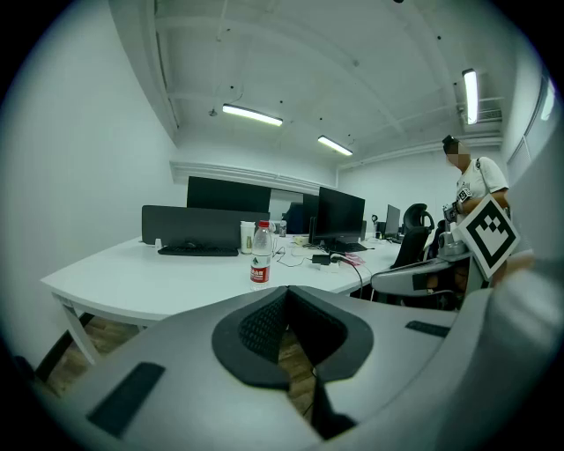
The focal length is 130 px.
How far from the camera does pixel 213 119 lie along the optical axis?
2480 millimetres

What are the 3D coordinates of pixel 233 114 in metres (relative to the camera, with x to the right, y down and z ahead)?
(-1.178, -2.517, 2.447)

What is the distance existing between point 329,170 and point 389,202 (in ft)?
7.279

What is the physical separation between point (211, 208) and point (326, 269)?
808 mm

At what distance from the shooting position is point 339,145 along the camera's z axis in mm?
2810

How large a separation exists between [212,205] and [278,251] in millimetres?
552

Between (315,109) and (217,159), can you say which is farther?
(217,159)

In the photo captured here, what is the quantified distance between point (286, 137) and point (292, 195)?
169.7 cm

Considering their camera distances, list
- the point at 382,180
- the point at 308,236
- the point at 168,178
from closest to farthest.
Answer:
the point at 308,236
the point at 168,178
the point at 382,180

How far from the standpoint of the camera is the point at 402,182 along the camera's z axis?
2.623 m

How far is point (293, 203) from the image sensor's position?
5.819ft

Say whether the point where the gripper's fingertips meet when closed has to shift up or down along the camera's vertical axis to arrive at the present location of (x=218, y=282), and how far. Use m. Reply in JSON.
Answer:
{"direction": "down", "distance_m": 0.151}

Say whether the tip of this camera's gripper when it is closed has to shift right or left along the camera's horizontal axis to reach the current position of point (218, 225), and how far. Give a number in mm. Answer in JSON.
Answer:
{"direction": "left", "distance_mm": 405}

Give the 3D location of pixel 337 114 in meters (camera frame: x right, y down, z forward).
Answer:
(1.202, -2.462, 2.383)

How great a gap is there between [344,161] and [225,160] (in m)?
3.820

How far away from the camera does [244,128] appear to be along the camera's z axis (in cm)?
292.3

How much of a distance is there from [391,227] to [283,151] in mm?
3279

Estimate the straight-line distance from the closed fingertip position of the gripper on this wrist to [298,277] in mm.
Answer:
455

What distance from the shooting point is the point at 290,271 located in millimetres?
581

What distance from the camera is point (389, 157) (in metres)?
2.809

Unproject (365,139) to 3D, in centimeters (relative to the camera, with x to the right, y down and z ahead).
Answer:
(227.7, -239.0, 305.0)

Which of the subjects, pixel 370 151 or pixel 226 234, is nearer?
pixel 226 234

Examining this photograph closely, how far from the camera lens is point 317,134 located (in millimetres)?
3153

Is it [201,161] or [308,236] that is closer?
[308,236]

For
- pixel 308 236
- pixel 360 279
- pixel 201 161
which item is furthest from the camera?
pixel 201 161

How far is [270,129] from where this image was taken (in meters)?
3.050

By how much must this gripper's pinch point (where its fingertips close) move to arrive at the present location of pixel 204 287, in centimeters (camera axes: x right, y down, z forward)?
(-26.4, 15.2, 25.9)
